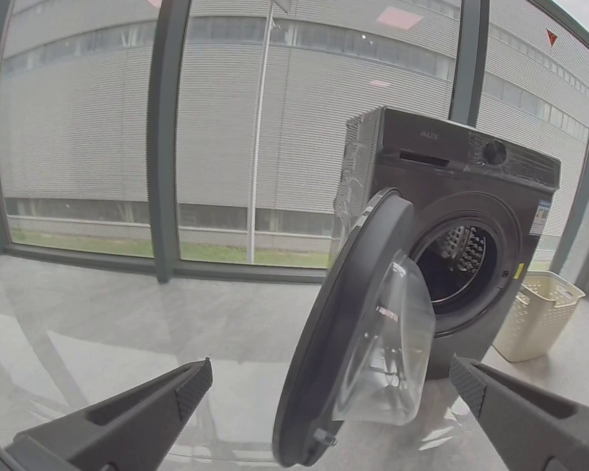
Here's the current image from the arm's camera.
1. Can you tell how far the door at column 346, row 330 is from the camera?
21.1cm.
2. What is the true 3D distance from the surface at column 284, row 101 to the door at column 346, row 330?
115.3cm.
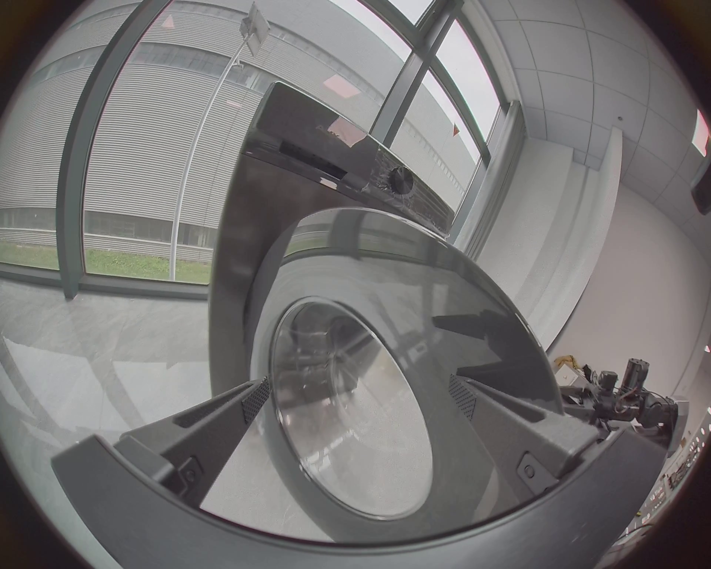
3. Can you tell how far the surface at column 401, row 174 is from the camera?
35.5cm.
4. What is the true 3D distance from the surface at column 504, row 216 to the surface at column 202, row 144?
298.0cm.
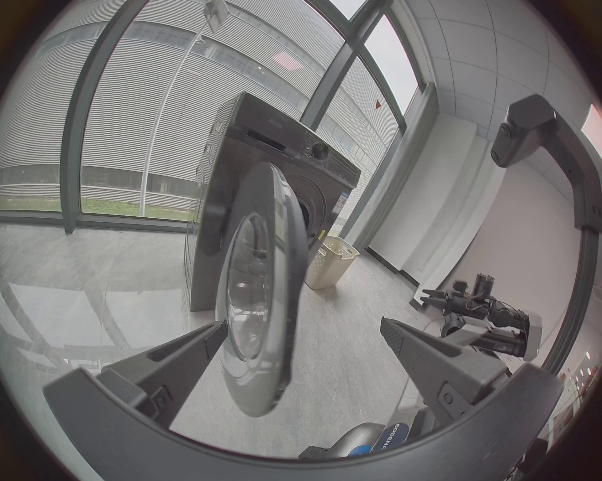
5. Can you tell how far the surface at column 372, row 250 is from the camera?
272.3cm.
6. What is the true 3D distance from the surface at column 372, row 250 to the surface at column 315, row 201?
243.5cm.
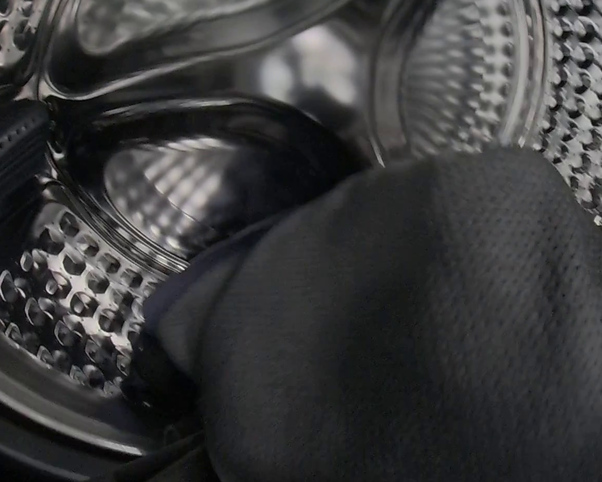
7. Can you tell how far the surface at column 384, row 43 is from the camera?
18.5cm.
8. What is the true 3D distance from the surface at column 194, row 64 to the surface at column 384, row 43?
14.4cm.
